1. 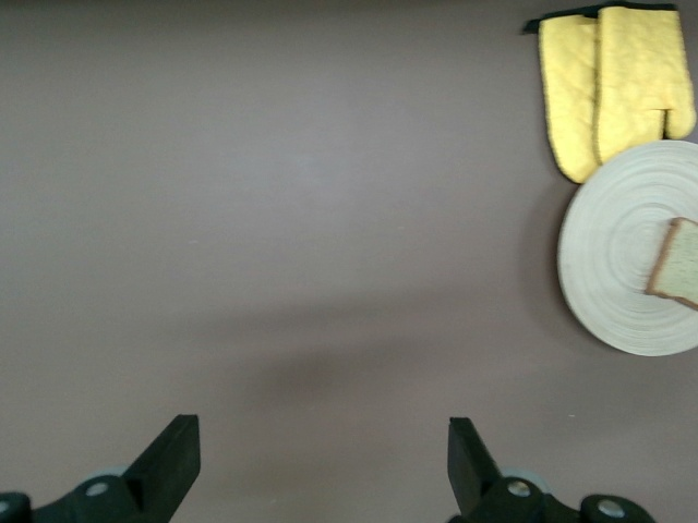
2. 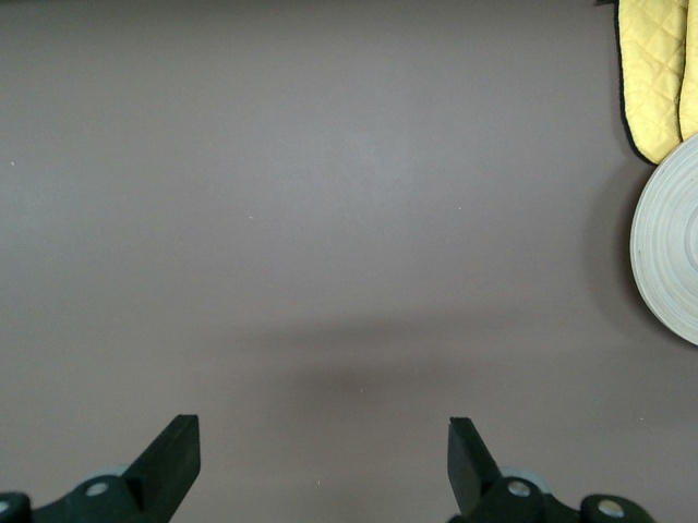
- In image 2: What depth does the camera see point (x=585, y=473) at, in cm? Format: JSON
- {"estimate_cm": 58.5}
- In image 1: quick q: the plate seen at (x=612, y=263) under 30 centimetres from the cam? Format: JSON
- {"estimate": false}
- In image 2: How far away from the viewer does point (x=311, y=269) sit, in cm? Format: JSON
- {"estimate_cm": 56.5}
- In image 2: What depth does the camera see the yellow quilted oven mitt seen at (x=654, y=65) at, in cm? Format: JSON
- {"estimate_cm": 52.0}
